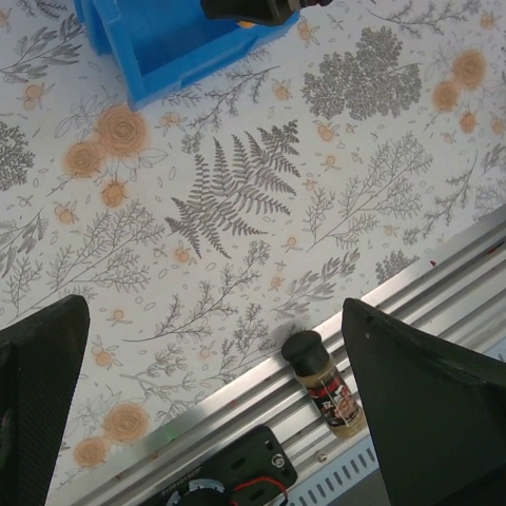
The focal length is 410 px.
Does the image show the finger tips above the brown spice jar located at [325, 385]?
yes
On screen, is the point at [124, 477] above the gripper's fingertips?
no
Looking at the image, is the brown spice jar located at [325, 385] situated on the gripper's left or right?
right
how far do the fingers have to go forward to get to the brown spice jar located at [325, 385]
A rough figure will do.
7 cm
